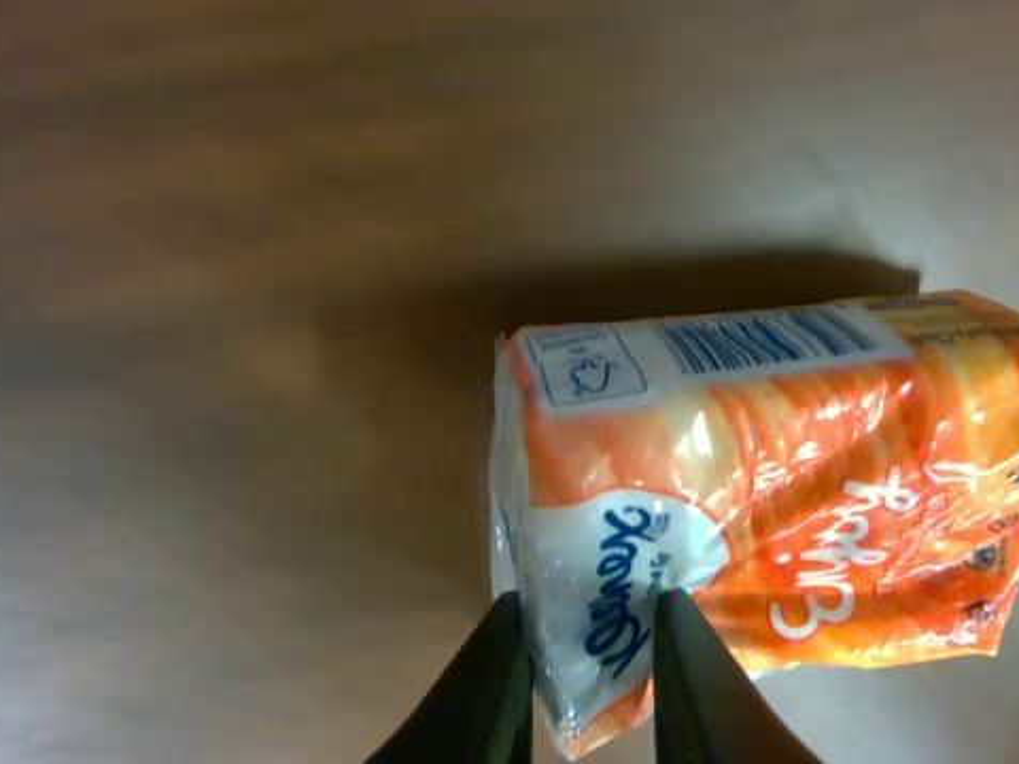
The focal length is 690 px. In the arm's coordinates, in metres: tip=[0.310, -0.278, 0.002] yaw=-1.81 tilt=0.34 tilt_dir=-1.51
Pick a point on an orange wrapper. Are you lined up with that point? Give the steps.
Orange wrapper: pixel (792, 459)
Spot straight below the gripper: (590, 626)
Gap right in the picture ≈ 0.019 m
Gap up in the picture ≈ 0.030 m
Picture right, in the arm's axes = (cos(yaw), sin(yaw)) = (cos(-1.81), sin(-1.81)) = (-0.237, -0.972)
Picture up, in the arm's axes = (-sin(yaw), cos(yaw)) = (0.972, -0.237)
Move = gap right × picture right + gap up × picture up = 0.019 × (-0.237, -0.972) + 0.030 × (0.972, -0.237) = (0.025, -0.026) m
Target = tip + move = (0.310, -0.278) + (0.025, -0.026) = (0.335, -0.304) m
Length of the move = √(0.025² + (-0.026)²) = 0.036 m
Lined up (within 0.02 m)? 0.036 ≥ 0.02, so no
